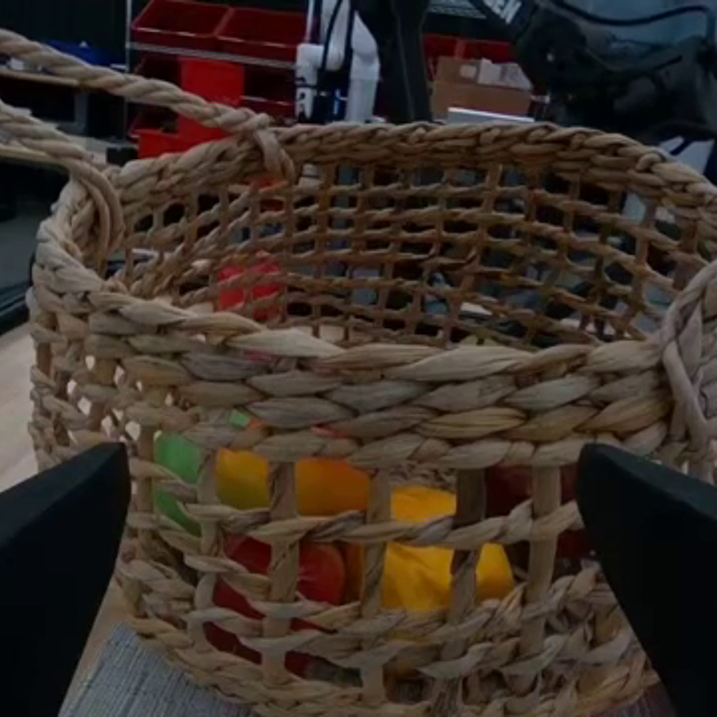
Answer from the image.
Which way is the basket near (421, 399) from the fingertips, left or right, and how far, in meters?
Right: 0.015 m.
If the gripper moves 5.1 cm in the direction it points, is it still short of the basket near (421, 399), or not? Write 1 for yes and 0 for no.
0
